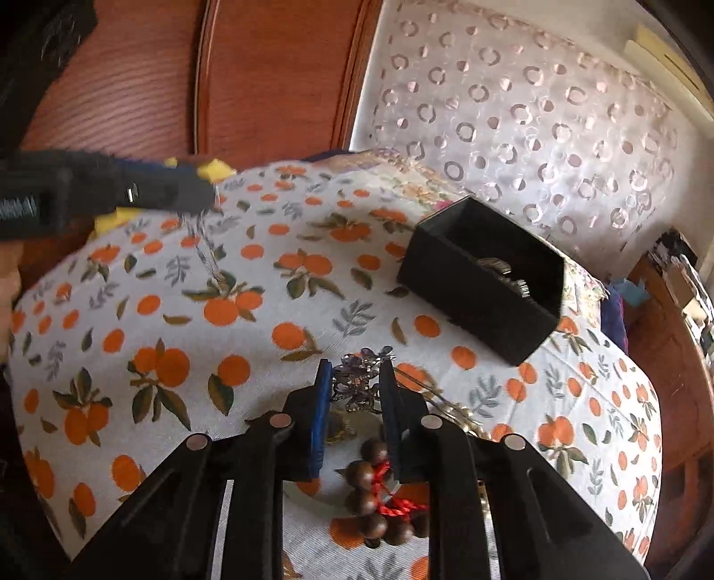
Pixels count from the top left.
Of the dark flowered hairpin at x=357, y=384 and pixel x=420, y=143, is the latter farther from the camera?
Yes
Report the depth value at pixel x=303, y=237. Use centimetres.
Around 24.9cm
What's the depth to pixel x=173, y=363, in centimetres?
Around 14.0cm
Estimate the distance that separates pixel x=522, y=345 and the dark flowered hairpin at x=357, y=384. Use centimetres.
Around 13.3cm
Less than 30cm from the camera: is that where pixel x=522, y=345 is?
Yes
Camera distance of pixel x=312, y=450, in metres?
Around 0.071m
